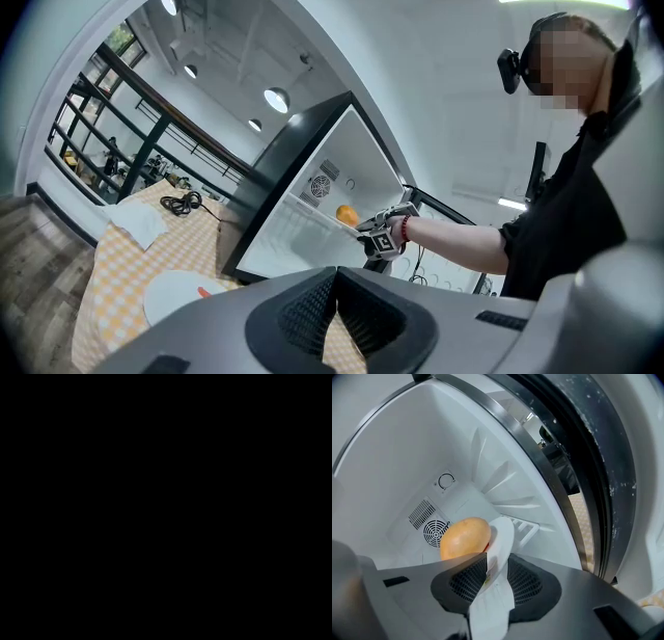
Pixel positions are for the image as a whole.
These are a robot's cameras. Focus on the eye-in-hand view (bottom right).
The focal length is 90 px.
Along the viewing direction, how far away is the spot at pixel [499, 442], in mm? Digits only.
66
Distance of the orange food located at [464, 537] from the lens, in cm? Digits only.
12.7
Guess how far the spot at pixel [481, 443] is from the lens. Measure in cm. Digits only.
8.5
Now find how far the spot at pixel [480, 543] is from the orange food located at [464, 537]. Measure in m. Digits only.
0.025
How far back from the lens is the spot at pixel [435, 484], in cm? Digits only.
22.2
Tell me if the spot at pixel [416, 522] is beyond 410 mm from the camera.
no
